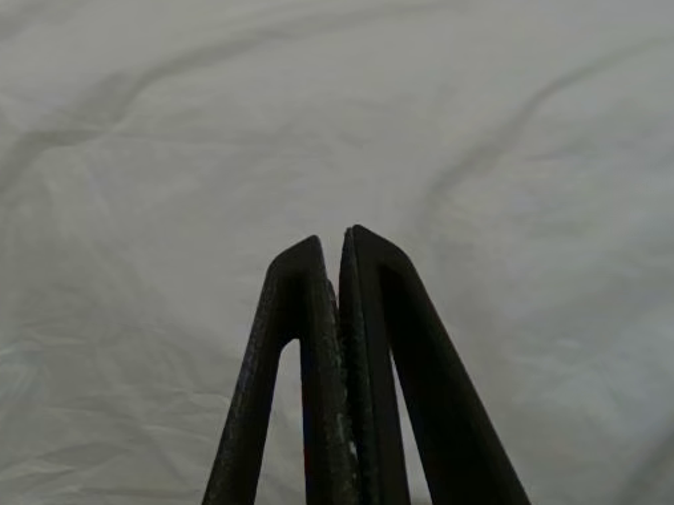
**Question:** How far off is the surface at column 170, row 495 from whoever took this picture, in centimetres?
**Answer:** Estimated at 55.4 centimetres.

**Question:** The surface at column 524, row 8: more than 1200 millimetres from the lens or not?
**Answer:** Nope

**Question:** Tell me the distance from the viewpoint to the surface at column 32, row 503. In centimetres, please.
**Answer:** Approximately 58.6 centimetres.

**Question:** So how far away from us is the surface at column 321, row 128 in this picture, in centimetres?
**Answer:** I'd estimate 51.6 centimetres.

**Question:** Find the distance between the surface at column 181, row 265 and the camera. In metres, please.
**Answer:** I'd say 0.512 metres.

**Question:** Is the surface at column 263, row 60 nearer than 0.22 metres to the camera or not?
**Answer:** Nope

